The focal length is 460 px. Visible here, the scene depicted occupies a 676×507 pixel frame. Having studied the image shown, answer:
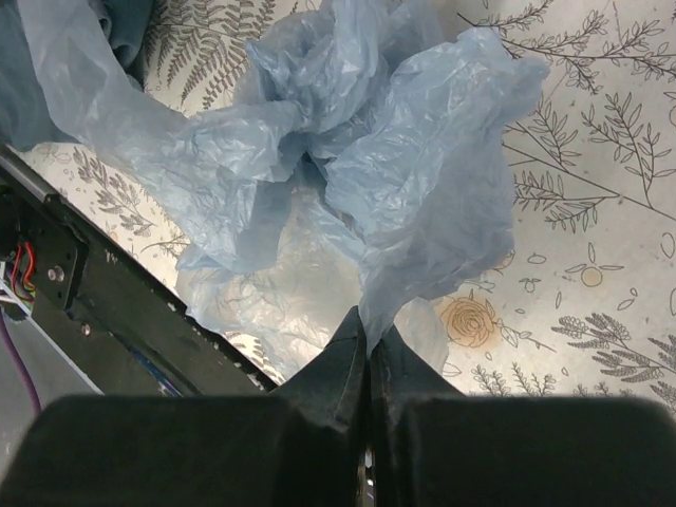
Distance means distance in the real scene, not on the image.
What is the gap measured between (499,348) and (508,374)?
0.015 m

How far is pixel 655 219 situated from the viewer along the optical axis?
18.7cm

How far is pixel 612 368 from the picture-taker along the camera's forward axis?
0.202 meters

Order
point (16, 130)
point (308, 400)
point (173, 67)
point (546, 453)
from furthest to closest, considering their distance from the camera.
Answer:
point (16, 130) > point (173, 67) > point (308, 400) > point (546, 453)

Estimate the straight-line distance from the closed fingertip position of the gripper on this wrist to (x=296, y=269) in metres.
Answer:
0.041

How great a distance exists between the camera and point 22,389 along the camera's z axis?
484 millimetres

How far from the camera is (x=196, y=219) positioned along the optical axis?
0.163 metres

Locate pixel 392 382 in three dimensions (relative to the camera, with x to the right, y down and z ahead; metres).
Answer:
(0.010, 0.024, 0.082)

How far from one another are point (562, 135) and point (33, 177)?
43.8 cm

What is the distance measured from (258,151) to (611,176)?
0.510 feet

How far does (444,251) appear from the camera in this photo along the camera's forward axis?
102 mm

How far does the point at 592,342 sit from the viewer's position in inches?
8.10

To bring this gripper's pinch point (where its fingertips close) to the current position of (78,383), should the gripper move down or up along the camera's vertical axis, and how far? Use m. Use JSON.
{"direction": "down", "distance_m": 0.098}

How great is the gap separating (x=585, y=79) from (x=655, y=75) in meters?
0.027

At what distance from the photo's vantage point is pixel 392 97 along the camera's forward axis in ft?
0.429

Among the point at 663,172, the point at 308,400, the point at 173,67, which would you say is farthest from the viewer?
the point at 173,67

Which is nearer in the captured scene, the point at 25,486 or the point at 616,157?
the point at 25,486

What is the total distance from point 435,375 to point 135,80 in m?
0.322

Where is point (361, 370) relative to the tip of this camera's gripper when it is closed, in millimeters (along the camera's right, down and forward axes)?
(-6, 3, -58)

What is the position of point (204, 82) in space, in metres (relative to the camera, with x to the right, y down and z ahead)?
(-0.088, -0.113, 0.311)

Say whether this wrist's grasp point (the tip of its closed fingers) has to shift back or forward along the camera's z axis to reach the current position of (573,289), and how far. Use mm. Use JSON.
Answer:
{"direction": "forward", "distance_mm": 59}

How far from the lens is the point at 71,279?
1.314 ft

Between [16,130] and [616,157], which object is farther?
[16,130]

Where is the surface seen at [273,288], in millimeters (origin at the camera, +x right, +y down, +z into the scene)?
(-26, 14, 186)

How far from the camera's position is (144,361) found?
14.74 inches

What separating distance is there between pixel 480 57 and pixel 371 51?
0.100 feet

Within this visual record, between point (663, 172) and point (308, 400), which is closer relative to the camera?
point (308, 400)
